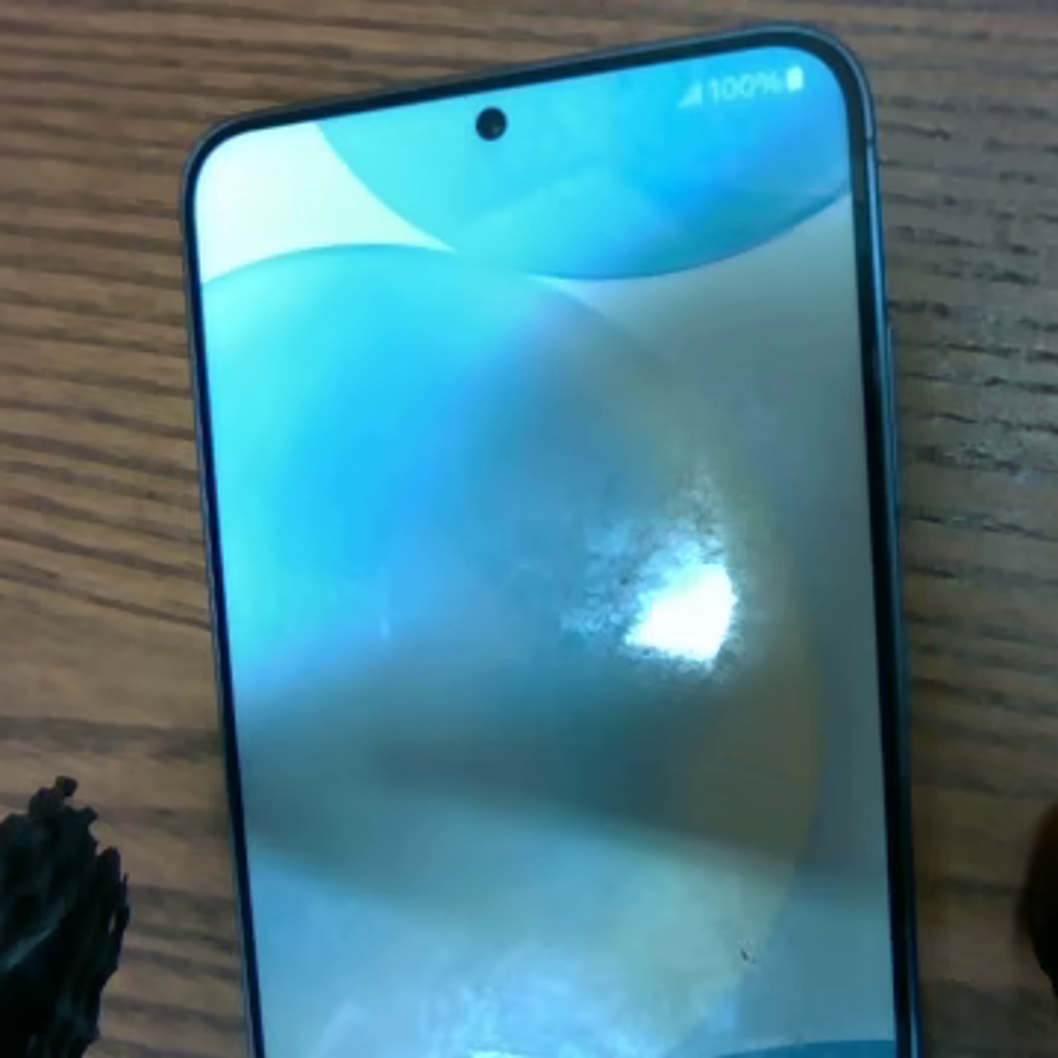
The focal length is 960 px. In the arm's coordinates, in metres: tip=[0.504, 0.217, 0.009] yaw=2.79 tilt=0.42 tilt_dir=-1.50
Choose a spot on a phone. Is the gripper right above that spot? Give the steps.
Phone: pixel (536, 310)
Going straight down, the gripper lands at: (603, 855)
Offset right in the image ≈ -0.007 m
Offset up in the image ≈ 0.057 m
Image right, in the arm's axes = (cos(yaw), sin(yaw)) = (cos(2.79), sin(2.79)) = (-0.939, 0.344)
Image up, in the arm's axes = (-sin(yaw), cos(yaw)) = (-0.344, -0.939)
Move = offset right * image right + offset up * image up = -0.007 * (-0.939, 0.344) + 0.057 * (-0.344, -0.939) = (-0.013, -0.056) m
New position = tip + move = (0.504, 0.217) + (-0.013, -0.056) = (0.491, 0.161) m
Length of the move = sqrt((-0.013)^2 + (-0.056)^2) = 0.057 m
Lined up (within 0.02 m)? 0.057 >= 0.02, so no
